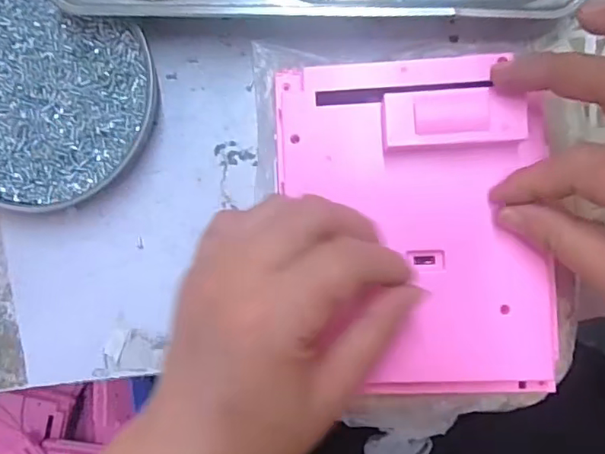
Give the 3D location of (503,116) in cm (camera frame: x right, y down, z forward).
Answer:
(8.7, -4.7, 24.0)

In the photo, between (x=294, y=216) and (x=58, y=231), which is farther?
(x=58, y=231)

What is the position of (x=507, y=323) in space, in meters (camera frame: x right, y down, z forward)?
(0.094, 0.044, 0.256)

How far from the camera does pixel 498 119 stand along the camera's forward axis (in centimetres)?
24.1

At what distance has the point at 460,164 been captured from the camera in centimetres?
25.6

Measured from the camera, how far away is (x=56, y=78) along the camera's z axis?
31.9cm

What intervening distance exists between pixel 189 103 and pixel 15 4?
11.4cm

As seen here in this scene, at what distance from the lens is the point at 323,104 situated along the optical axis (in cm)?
26.4

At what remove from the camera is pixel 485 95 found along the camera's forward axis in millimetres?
241

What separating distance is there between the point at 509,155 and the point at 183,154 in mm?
181

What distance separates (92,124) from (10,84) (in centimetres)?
5.5

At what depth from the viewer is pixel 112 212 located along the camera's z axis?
1.090 feet

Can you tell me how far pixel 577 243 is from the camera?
224mm

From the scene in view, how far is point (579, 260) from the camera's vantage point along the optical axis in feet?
0.736

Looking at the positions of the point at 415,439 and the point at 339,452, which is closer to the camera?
the point at 415,439

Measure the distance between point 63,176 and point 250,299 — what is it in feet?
0.610

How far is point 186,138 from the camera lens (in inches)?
12.84

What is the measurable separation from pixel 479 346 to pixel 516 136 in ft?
0.318

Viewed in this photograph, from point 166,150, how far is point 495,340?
20.8 cm

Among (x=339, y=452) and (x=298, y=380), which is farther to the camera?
(x=339, y=452)

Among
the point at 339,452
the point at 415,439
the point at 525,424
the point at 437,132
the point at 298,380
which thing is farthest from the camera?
the point at 525,424

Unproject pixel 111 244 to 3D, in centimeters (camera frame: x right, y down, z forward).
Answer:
(-11.5, 1.1, 32.9)

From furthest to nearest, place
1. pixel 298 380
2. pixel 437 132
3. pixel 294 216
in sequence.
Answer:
pixel 437 132
pixel 294 216
pixel 298 380
